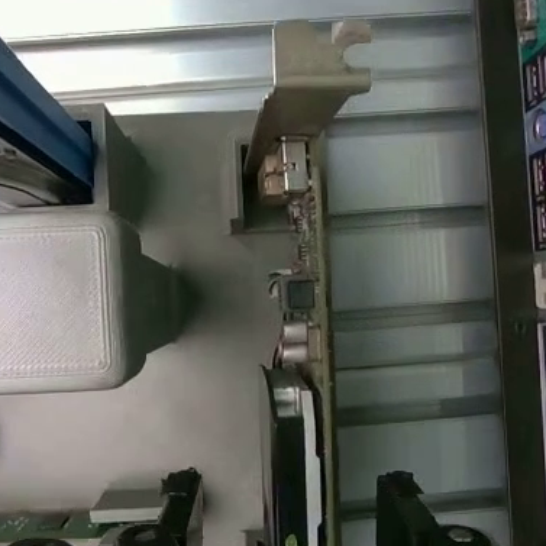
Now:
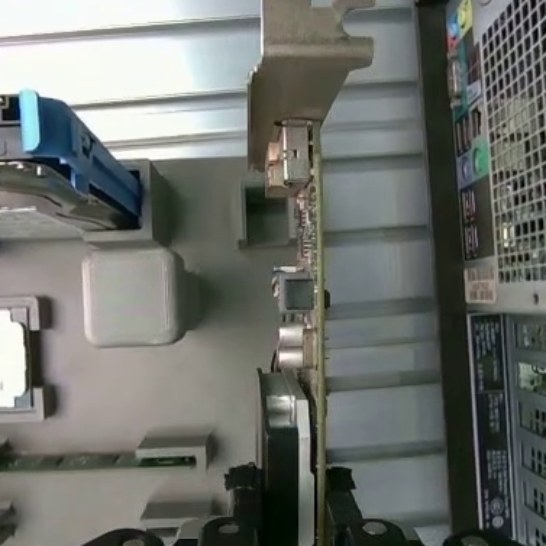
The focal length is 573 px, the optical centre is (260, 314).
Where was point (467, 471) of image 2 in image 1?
[536, 532]
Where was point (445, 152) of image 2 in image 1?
[509, 106]
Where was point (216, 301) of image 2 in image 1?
[202, 307]
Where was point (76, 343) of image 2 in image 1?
hidden
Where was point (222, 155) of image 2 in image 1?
[213, 109]
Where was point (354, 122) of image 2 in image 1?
[381, 70]
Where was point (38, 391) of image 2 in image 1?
out of view
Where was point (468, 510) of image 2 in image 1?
out of view
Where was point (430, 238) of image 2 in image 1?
[489, 221]
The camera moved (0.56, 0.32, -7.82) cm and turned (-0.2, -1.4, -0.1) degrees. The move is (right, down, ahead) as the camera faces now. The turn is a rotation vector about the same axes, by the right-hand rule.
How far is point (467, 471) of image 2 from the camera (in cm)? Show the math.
In image 1: (536, 532)
Lens distortion: small
With the camera's turn undone = (536, 532) rotated by (0.2, 1.4, 0.1) degrees = (553, 533)
Disparity in x = 553 - 467 = 86 px
Pixels from centre = 553 - 260 = 293 px
Depth = (focal length * move right - pixels from centre * move ahead) / disparity = (573 * 0.56 - 293 * (-7.82)) / 86 = (320.88 - (-2291.26)) / 86 = 2612.14 / 86 = 30.4 cm
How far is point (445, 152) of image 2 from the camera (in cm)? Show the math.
In image 1: (509, 106)
Lens distortion: small
With the camera's turn undone = (509, 106) rotated by (0.2, 1.4, 0.1) degrees = (527, 102)
Disparity in x = 527 - 445 = 82 px
Pixels from centre = 527 - 260 = 267 px
Depth = (focal length * move right - pixels from centre * move ahead) / disparity = (573 * 0.56 - 267 * (-7.82)) / 82 = (320.88 - (-2087.94)) / 82 = 2408.82 / 82 = 29.4 cm
